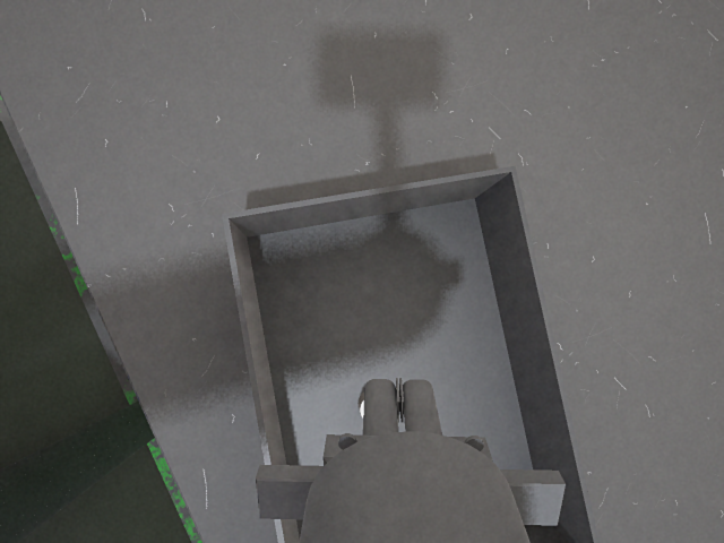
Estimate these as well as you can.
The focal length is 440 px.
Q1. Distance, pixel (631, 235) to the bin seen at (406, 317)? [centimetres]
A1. My estimate is 19.7 cm.

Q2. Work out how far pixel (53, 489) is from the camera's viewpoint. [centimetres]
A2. It's about 56.7 cm away.

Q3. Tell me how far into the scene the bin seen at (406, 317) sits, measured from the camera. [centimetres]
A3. Approximately 32.5 cm.

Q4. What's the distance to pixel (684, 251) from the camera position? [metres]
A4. It's 0.355 m away.

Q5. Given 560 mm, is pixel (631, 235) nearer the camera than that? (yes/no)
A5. yes

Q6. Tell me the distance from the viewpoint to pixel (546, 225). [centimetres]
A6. It's 34.6 cm away.

